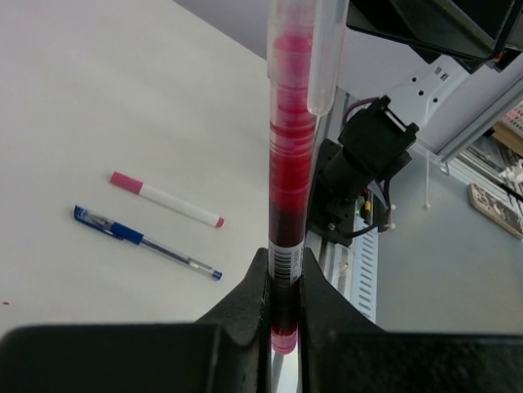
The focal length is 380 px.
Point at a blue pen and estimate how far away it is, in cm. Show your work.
Pixel: (120, 231)
Opposite edges: (74, 211), (220, 276)
Size in the image = √((220 - 74)² + (276 - 211)²) = 160 px
True size ≈ 14.7 cm
Depth = focal length × true size / size in the image = 380 × 14.7 / 160 = 34.9 cm
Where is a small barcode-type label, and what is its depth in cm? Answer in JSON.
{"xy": [284, 259], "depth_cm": 10.6}
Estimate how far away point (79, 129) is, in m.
0.403
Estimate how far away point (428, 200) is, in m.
0.694
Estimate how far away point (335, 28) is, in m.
0.071
